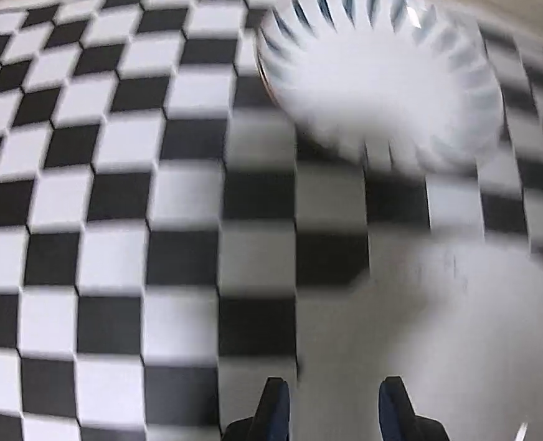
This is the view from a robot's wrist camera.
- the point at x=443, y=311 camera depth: 0.200 m
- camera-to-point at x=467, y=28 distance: 0.286 m
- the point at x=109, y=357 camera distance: 0.186 m
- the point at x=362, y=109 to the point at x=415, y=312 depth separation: 0.044 m
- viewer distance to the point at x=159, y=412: 0.179 m
